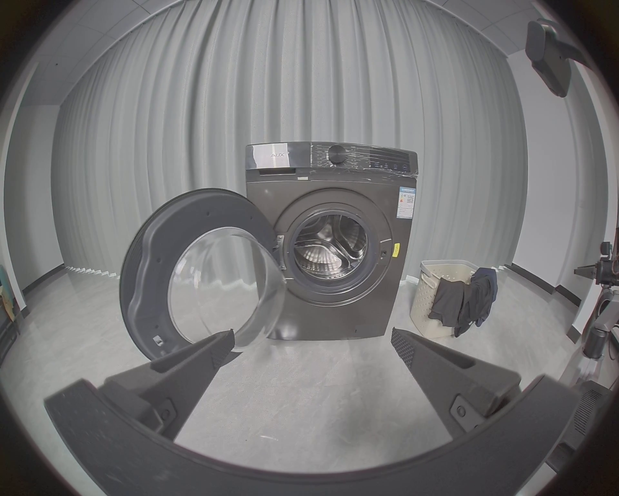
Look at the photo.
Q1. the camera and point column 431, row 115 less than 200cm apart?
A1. Yes

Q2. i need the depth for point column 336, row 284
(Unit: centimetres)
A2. 66.0cm

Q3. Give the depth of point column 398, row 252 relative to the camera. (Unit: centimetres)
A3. 59.5cm

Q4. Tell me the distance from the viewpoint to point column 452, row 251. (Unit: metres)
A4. 1.220m

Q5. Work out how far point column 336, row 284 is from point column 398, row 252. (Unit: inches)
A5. 10.8in

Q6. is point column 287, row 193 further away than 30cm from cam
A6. Yes

